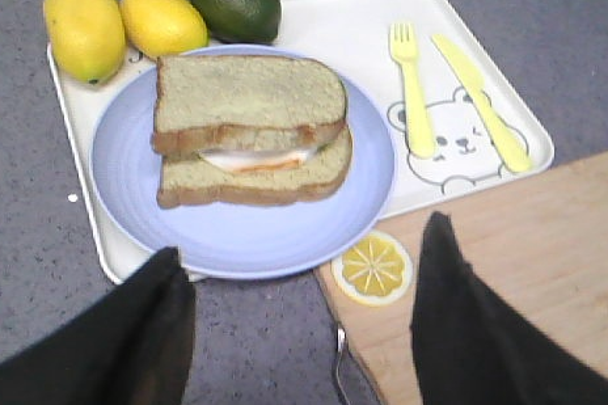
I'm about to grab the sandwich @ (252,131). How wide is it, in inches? 5.4 inches
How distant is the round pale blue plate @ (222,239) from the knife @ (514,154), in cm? 25.6 centimeters
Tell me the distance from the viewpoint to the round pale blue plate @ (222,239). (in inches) 18.0 inches
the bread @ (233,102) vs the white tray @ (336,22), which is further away The white tray
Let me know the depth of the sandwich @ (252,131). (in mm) 440 millimeters
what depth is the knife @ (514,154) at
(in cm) 54.3 centimeters
